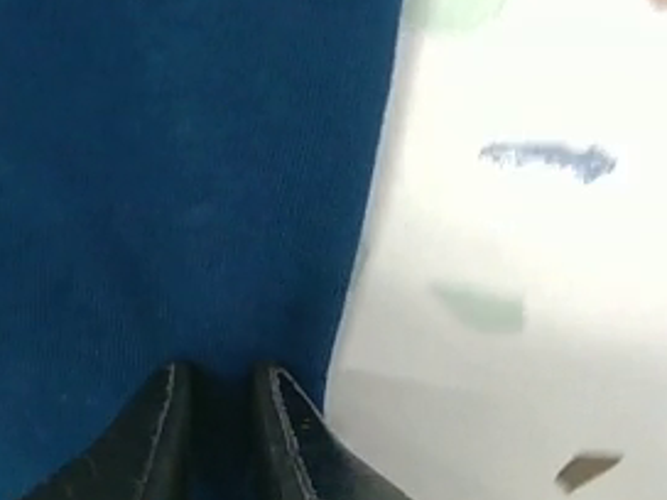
Point 324,488 — depth (inches)? Tell me briefly.
Answer: 3.8 inches, roughly.
Point 69,474 vs point 45,275, which is nearer the lens? Tell me briefly.
Answer: Point 69,474, I think.
Quick one: depth of point 602,1 (inches)? Tell me briefly.
Answer: Close to 5.2 inches.
Less than 3 inches from the camera: is that where point 454,297 is? Return a boolean.
Answer: false
